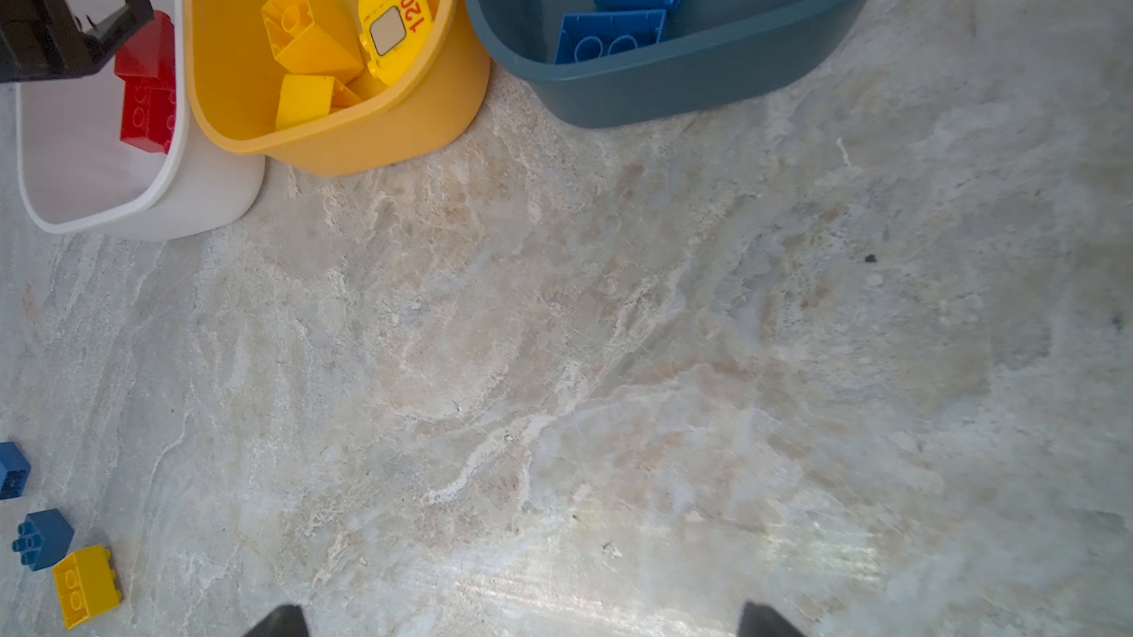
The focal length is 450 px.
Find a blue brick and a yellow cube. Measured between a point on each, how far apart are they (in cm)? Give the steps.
Blue brick: pixel (45, 534), depth ≈ 36.8 cm
Yellow cube: pixel (90, 595), depth ≈ 33.9 cm
Gap across the image ≈ 7.3 cm
Depth gap = 36.8 - 33.9 = 2.9 cm
Distance = √(gap across the image² + depth gap²) = √(7.3² + 2.9²) = 7.9 cm
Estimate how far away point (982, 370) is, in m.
0.175
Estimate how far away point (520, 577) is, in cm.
24.0
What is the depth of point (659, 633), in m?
0.215
